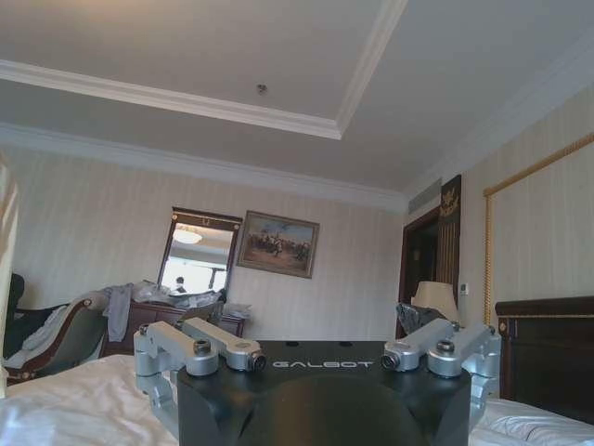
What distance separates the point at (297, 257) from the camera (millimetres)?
3945mm
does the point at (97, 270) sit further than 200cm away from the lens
Yes
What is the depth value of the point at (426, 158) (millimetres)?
3341mm
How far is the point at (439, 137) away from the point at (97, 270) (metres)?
3.497m
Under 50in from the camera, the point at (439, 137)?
No
